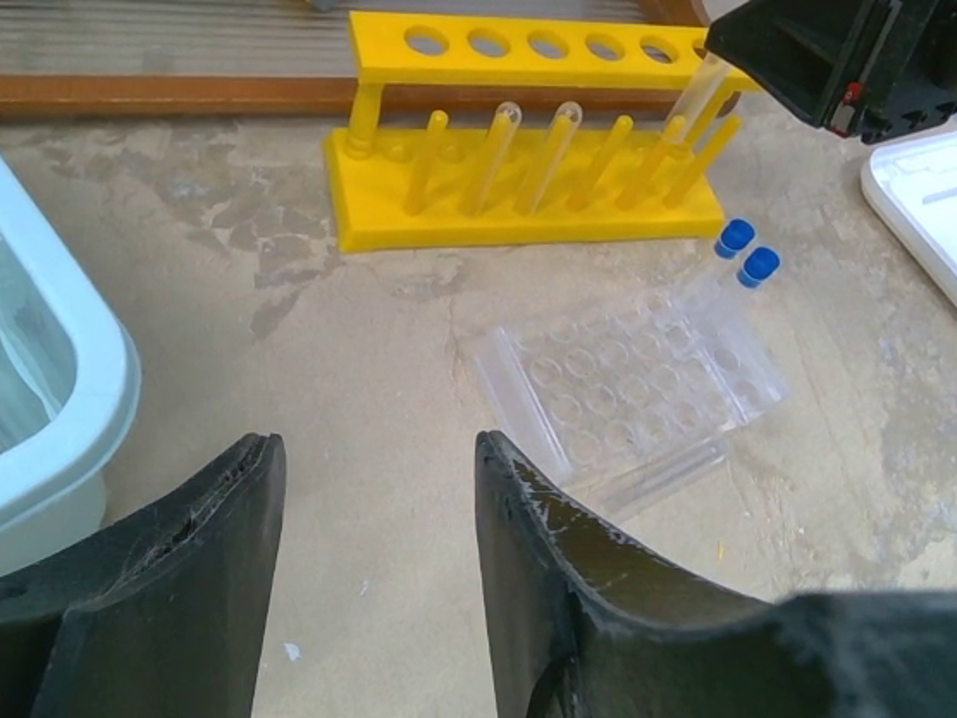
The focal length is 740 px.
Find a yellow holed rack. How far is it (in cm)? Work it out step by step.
Location: (443, 186)
Endpoints: (536, 242), (544, 22)
Apparent size = sqrt((544 - 536)**2 + (242 - 22)**2) = 220 px
Actual size ~ 11.4 cm
Distance = focal length * actual size / apparent size = 740 * 11.4 / 220 = 38.3 cm
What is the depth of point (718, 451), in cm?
37.2
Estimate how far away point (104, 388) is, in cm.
17.3
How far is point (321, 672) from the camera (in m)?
0.284
